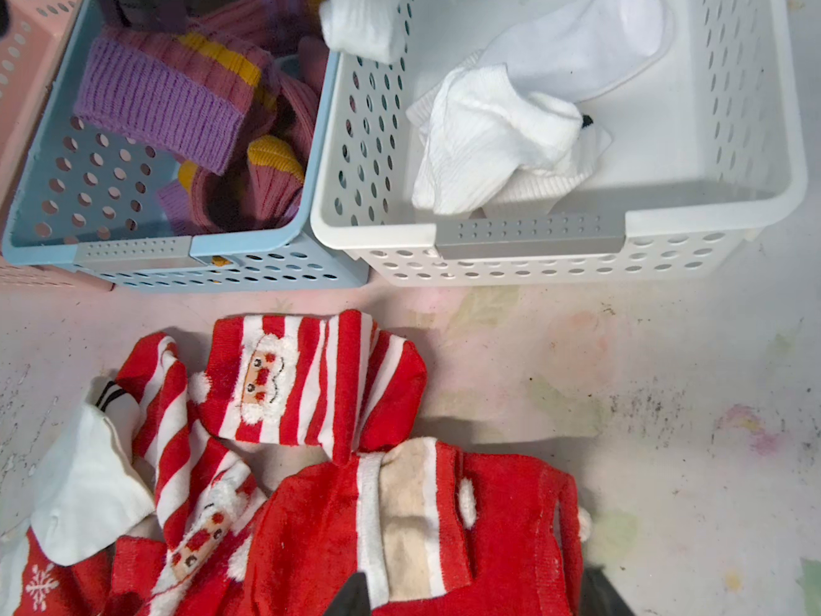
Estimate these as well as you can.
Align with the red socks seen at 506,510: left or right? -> Right.
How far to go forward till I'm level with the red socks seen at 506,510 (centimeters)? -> ~10.3 cm.
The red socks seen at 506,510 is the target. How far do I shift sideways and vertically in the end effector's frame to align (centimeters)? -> Right by 2.2 cm / down by 8.5 cm.
